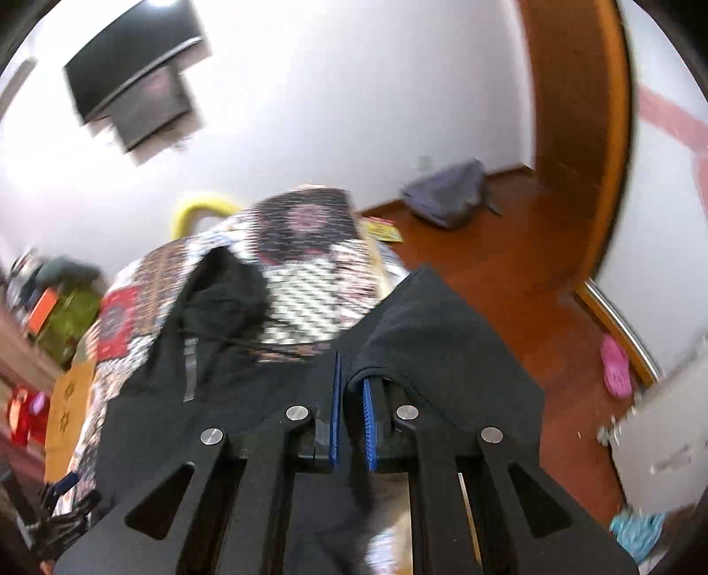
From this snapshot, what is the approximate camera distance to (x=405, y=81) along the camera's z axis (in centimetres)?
105.1

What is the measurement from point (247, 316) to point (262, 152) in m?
1.06

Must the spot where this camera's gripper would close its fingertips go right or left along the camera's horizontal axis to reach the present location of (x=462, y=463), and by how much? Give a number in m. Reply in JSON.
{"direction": "right", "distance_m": 0.032}

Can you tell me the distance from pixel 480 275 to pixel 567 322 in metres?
0.42

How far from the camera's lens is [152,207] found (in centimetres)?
115.8

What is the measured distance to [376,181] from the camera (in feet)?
4.70

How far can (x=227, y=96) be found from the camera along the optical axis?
3.034 feet

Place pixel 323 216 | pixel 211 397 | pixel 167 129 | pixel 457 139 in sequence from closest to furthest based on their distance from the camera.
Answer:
1. pixel 211 397
2. pixel 323 216
3. pixel 167 129
4. pixel 457 139

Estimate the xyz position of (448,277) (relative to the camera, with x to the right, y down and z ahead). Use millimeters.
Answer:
(431, -65, 1081)

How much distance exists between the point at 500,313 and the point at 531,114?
1385 mm

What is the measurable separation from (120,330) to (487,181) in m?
2.00

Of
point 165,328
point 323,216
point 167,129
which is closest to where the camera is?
point 165,328

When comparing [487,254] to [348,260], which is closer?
[348,260]

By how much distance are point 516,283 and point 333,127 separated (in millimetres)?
1110

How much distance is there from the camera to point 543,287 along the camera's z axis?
90.3cm

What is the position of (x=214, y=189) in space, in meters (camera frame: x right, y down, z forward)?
(-0.674, -0.539, 1.222)

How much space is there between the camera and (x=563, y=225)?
109.6cm

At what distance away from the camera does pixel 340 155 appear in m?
1.28

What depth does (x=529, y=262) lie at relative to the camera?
1.01m

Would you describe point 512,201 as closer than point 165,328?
No

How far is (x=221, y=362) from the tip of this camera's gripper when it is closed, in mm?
332

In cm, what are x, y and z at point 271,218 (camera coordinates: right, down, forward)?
(-18.3, -18.5, 64.1)

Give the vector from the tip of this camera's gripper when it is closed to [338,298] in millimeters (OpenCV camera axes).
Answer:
(-13, -27, 360)

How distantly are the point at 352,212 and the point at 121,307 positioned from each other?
0.68m

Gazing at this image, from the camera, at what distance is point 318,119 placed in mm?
1127

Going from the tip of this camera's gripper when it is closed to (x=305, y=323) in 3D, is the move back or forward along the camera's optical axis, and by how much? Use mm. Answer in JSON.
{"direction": "forward", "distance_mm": 339}

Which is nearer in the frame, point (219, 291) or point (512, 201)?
point (219, 291)
